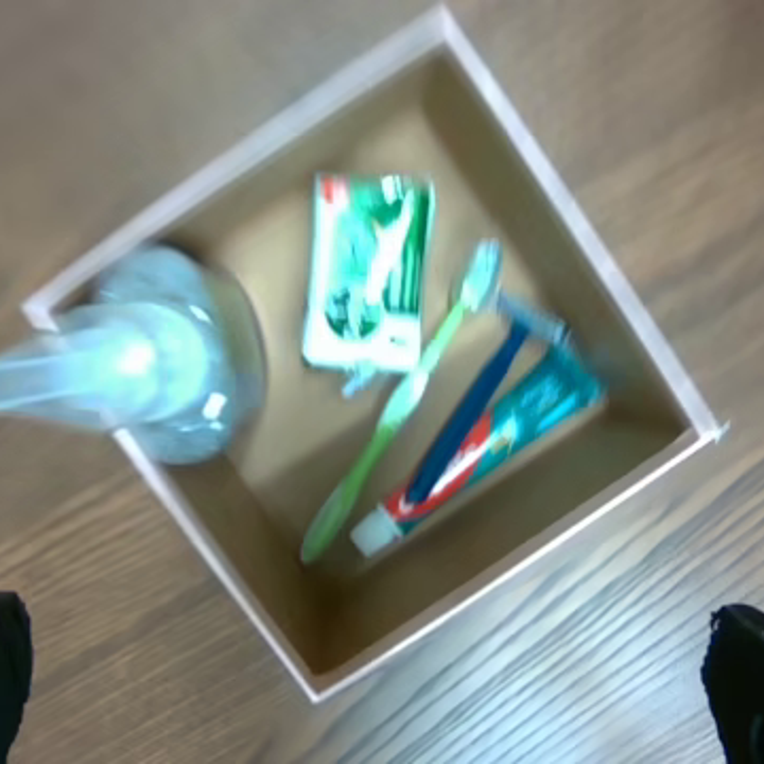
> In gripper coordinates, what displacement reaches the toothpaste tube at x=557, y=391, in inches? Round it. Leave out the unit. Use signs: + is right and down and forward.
4, 3, 10
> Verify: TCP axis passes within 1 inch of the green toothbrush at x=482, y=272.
no
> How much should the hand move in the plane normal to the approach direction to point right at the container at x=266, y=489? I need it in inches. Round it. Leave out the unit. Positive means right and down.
-2, 5
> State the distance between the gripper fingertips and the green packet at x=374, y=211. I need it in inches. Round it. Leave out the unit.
10
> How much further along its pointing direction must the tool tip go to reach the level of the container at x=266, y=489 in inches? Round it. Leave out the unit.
9
